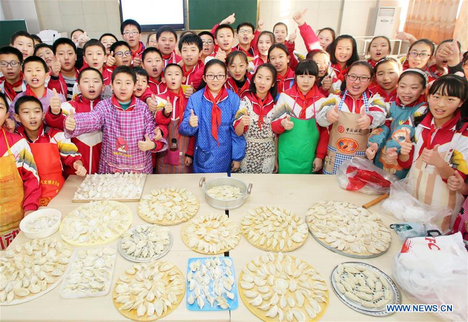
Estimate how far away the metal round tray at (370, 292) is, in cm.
111.4
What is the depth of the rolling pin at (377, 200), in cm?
168.4
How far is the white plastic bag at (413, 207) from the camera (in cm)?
155.5
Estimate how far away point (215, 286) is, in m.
1.10
